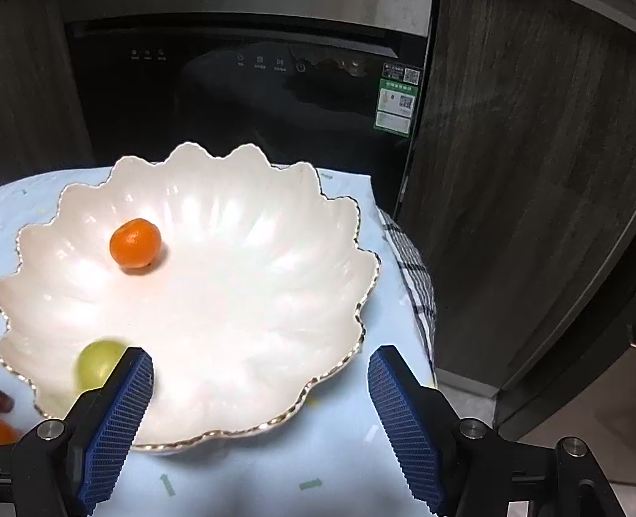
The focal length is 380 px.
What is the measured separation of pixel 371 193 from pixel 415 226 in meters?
0.150

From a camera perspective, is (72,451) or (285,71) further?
(285,71)

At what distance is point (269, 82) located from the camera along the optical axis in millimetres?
450

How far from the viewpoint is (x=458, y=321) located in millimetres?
617

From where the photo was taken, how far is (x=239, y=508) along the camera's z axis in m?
0.194

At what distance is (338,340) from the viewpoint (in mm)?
234

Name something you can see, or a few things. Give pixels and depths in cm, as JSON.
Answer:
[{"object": "small mandarin", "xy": [134, 245], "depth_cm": 28.4}, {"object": "green round fruit", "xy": [96, 362], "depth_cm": 20.0}, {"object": "white scalloped bowl", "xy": [255, 295], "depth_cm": 30.8}, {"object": "checked towel", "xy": [417, 282], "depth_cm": 33.9}]

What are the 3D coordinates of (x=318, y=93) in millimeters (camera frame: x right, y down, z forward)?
(5, -201, 439)

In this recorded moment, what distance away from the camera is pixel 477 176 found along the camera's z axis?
0.438m

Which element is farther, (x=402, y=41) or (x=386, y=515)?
(x=402, y=41)

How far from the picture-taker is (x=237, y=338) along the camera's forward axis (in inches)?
10.93

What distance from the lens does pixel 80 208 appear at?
29.8 centimetres

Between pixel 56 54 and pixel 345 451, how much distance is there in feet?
2.447

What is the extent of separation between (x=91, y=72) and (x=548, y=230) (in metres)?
0.751

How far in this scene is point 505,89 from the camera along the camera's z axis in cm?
35.4

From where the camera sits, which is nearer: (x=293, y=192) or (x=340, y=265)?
(x=340, y=265)

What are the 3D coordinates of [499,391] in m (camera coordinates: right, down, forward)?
(0.387, 0.273, 0.704)

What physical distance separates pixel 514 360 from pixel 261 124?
590 mm
